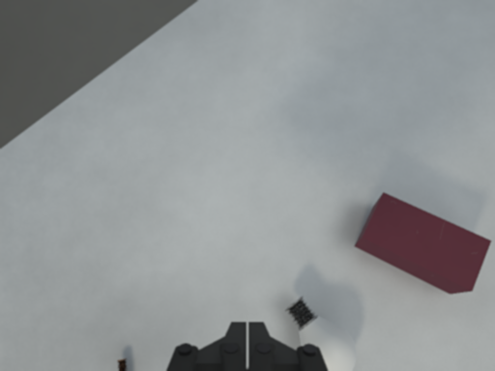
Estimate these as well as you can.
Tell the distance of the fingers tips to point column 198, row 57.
Roughly 0.228 m
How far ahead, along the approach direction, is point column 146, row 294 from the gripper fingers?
Roughly 0.094 m
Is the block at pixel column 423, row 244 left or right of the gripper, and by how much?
0.096 m right
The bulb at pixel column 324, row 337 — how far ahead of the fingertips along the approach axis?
Roughly 0.047 m
